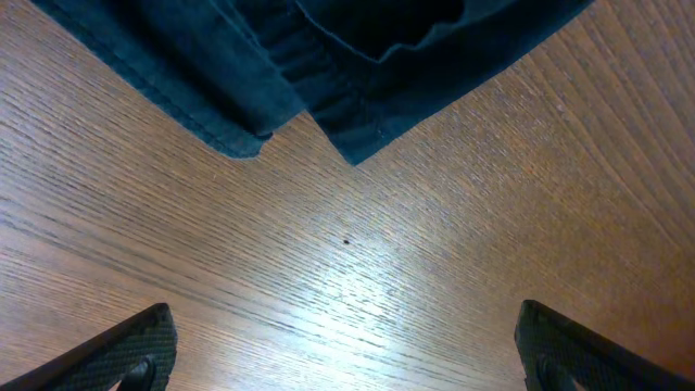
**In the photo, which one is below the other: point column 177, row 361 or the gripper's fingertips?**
In the photo, point column 177, row 361 is below the gripper's fingertips.

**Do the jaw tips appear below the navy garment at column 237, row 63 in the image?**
Yes.

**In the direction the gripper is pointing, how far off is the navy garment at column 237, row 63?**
About 2.5 centimetres, forward only.

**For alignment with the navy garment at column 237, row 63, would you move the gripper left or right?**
Left!

